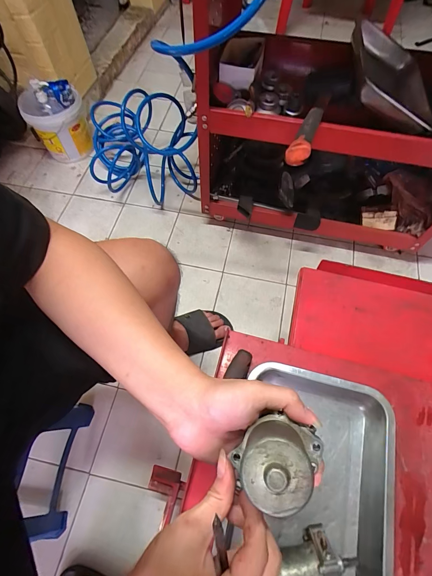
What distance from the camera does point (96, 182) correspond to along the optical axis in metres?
1.08

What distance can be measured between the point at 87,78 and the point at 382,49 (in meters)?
0.99

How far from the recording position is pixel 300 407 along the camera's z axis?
0.866 feet

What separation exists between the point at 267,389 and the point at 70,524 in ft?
2.28

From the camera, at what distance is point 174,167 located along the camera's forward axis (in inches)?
42.56

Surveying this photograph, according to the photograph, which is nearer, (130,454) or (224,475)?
(224,475)

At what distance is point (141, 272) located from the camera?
0.38m

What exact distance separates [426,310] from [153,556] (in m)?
0.56

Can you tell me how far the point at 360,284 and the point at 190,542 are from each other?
1.641ft

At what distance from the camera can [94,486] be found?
70.5cm

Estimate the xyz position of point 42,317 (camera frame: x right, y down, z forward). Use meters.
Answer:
(-0.207, 0.035, 0.364)

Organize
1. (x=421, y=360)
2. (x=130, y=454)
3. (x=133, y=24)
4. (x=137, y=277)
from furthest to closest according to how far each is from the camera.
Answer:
1. (x=133, y=24)
2. (x=130, y=454)
3. (x=421, y=360)
4. (x=137, y=277)

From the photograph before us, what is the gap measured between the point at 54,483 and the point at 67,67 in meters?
1.30

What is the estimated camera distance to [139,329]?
294 millimetres

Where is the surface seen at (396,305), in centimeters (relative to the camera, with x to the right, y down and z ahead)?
(32.5, 3.1, 55.1)

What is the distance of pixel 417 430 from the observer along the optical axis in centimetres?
46.2

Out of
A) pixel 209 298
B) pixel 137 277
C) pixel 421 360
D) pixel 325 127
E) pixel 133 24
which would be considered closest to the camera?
pixel 137 277

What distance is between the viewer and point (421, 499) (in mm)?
422

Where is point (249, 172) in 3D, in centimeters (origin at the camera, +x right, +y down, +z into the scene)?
(10.6, -36.5, 96.6)

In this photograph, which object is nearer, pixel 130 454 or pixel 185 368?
pixel 185 368

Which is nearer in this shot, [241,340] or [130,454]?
[241,340]

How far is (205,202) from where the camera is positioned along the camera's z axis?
945 mm

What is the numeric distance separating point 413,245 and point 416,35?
1.42 meters
